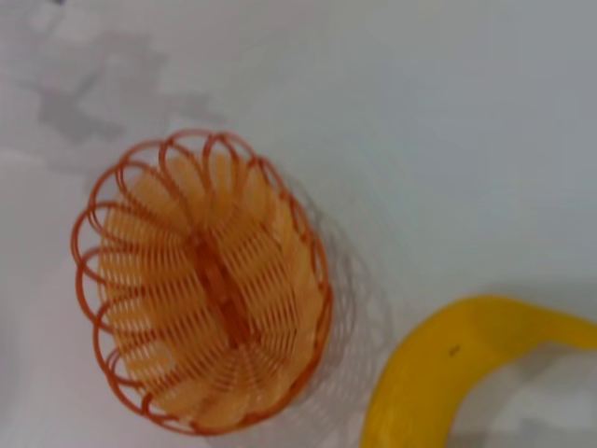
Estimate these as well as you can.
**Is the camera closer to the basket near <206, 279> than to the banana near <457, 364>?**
No.

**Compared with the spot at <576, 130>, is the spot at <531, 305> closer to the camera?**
Yes.

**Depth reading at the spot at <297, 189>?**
Around 350 mm.

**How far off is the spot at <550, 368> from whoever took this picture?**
Around 266 mm.

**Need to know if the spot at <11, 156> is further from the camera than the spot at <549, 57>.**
Yes.

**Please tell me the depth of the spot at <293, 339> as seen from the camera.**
Around 290 mm.

